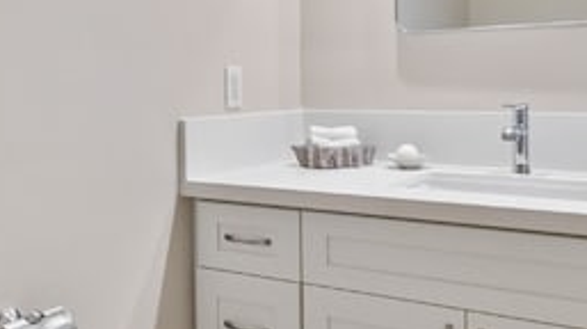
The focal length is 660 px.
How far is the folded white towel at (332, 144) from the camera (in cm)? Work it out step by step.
Opposite edges: (310, 142), (361, 142)
Real size ≈ 14.9 cm
Size in pixels = 361 - 310 = 51 px
Distance = focal length · real size / size in pixels = 660 · 14.9 / 51 = 192.8 cm
